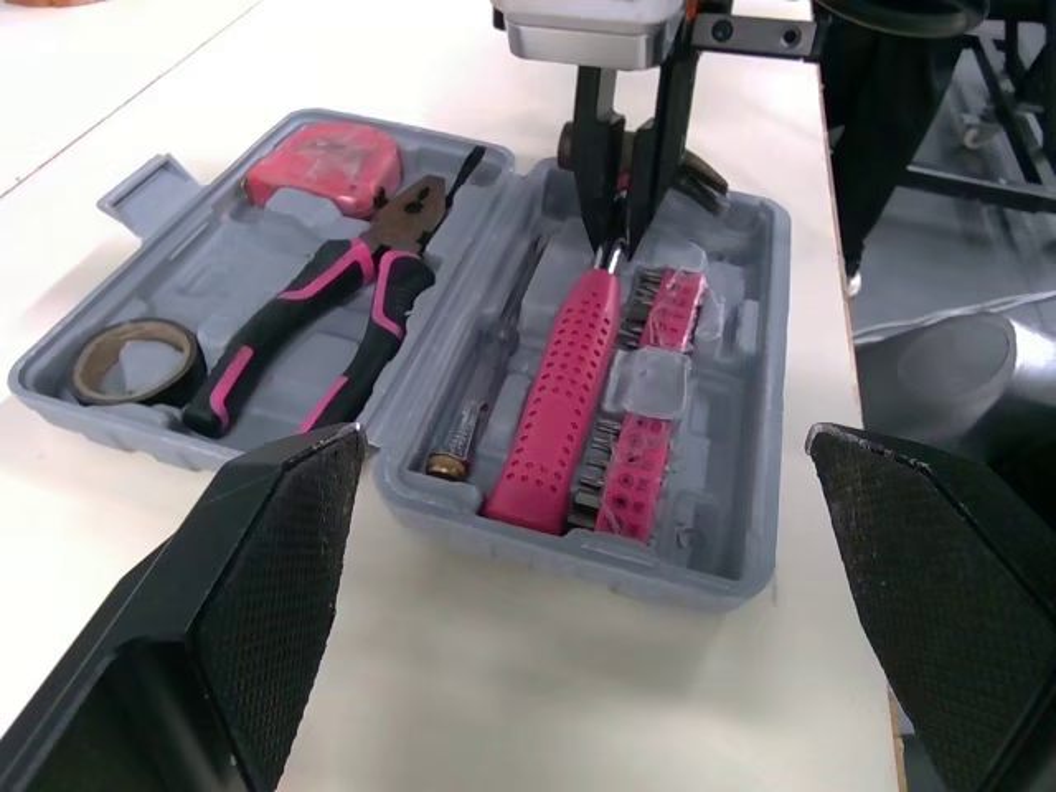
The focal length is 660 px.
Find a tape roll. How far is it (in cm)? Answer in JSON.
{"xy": [127, 360], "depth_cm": 22.9}
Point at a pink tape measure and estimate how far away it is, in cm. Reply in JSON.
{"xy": [329, 165], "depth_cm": 29.5}
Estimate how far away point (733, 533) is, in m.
0.200
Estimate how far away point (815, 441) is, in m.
0.103
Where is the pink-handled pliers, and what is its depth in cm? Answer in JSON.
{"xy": [294, 324], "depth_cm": 24.2}
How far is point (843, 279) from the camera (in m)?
0.301
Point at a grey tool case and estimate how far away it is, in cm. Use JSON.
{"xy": [746, 558], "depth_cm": 18.6}
